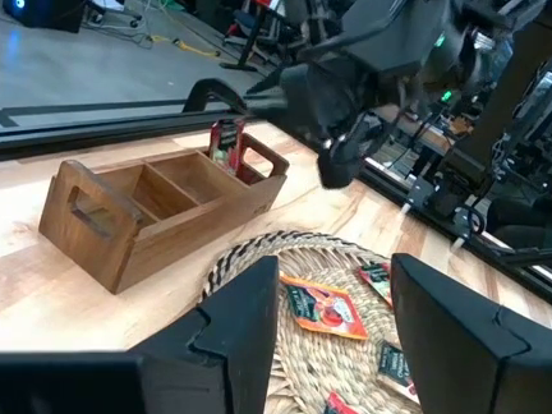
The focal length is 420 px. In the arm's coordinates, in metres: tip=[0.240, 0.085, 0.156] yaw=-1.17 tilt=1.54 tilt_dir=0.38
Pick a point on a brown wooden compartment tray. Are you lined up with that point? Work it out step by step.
Brown wooden compartment tray: at (156, 206)
Going straight down, the gripper lands: below the image
Error right in the image: about -0.083 m
Error up in the image: about 0.233 m
Image right, in the arm's axes = (cos(yaw), sin(yaw)) = (cos(-1.17), sin(-1.17)) = (0.390, -0.921)
Image up, in the arm's axes = (-sin(yaw), cos(yaw)) = (0.921, 0.390)
Move = error right * image right + error up * image up = -0.083 * (0.390, -0.921) + 0.233 * (0.921, 0.390) = (0.182, 0.167) m
Target = tip + move = (0.240, 0.085) + (0.182, 0.167) = (0.422, 0.252) m
Length of the move = sqrt(0.182^2 + 0.167^2) = 0.247 m
Lined up (within 0.02 m)? 0.247 >= 0.02, so no
